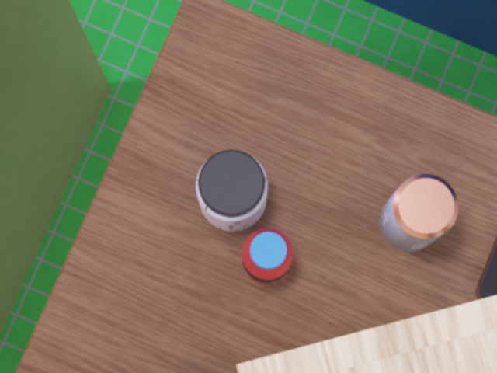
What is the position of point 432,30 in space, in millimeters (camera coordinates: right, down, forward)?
(284, -241, 2170)

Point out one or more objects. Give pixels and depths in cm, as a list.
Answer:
- jar [232, 189]: 115.7 cm

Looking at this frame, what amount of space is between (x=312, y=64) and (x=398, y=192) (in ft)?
0.654

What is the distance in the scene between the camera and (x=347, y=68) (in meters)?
1.285

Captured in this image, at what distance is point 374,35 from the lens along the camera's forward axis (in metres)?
2.169

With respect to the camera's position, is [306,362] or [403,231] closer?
[306,362]

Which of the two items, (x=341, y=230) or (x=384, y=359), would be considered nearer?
(x=384, y=359)

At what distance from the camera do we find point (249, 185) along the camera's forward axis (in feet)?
3.798

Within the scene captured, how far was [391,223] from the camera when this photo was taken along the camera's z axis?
1.169 metres

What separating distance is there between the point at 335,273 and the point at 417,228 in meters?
0.148

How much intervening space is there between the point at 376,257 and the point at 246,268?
13.2cm

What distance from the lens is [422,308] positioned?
125.6 centimetres

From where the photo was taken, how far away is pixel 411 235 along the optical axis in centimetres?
113.4

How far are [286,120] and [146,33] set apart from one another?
92.8 centimetres

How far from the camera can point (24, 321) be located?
6.925 ft

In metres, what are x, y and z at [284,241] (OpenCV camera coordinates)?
(0.030, 0.046, 1.181)

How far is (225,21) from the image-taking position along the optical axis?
1.291 m

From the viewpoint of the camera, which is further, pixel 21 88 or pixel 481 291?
pixel 21 88
